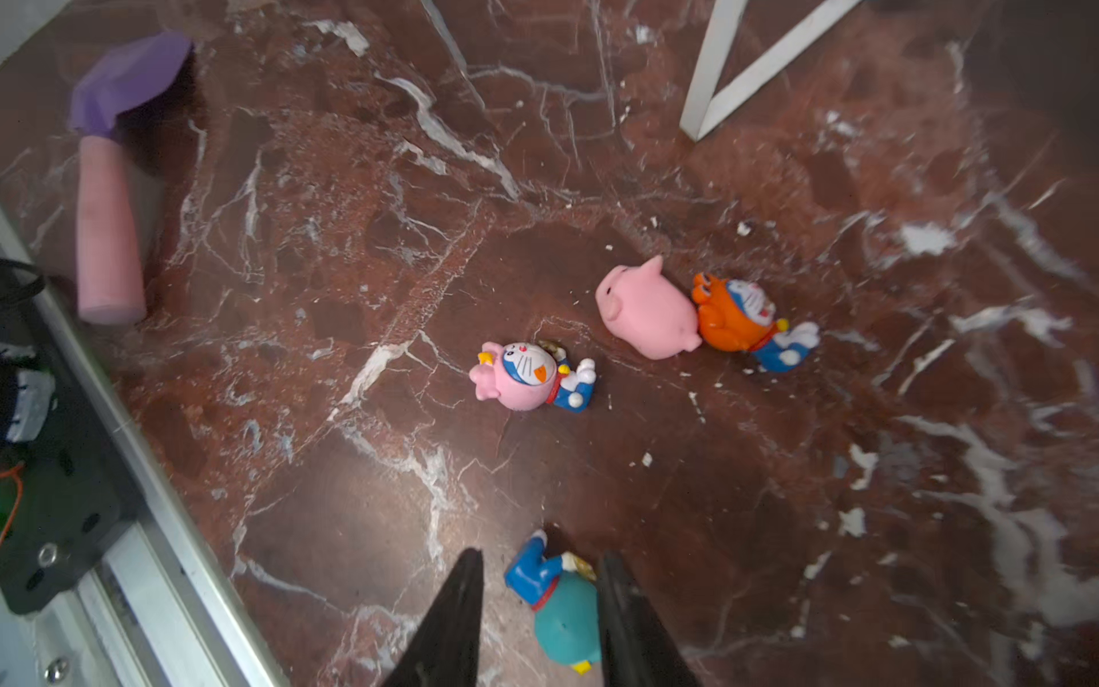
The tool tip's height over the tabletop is 8.3 cm.
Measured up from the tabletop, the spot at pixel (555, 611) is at 2.3 cm.
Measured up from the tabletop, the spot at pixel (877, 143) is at 0.0 cm.
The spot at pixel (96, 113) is 2.5 cm above the tabletop.
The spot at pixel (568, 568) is 2.2 cm above the tabletop.
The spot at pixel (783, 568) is 0.0 cm above the tabletop.
